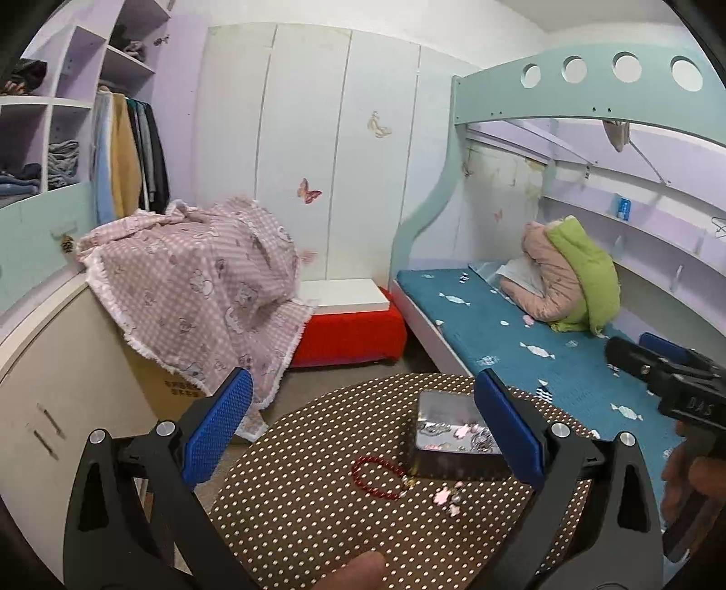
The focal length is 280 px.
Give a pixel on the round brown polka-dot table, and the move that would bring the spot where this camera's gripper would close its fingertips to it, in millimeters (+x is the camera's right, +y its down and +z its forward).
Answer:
(308,499), offset (-60, 195, 110)

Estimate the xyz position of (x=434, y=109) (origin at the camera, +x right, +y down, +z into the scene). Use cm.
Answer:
(39.7, -102.3, 127.6)

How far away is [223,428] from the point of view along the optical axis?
80mm

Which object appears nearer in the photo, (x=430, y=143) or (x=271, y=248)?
(x=271, y=248)

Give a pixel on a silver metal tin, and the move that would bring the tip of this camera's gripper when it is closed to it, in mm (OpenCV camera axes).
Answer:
[442,413], offset (107, 130, 212)

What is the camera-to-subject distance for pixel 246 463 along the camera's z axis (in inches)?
10.65

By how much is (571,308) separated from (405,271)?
0.957 meters

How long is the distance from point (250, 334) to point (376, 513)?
907 mm

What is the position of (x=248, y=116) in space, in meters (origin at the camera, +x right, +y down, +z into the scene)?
(-0.562, -0.858, 1.080)

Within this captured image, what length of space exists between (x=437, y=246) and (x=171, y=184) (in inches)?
60.27

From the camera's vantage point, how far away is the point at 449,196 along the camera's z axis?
4.951ft

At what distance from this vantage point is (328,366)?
4.785 feet

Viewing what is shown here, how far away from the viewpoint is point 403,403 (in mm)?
394

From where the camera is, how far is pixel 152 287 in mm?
612

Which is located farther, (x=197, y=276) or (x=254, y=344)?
(x=254, y=344)

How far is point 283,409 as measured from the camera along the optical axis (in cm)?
115.8

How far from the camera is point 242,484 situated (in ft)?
0.795

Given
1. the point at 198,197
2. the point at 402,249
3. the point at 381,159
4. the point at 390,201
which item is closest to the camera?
the point at 198,197

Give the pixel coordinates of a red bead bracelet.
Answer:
(378, 477)

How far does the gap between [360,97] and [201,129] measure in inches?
32.31
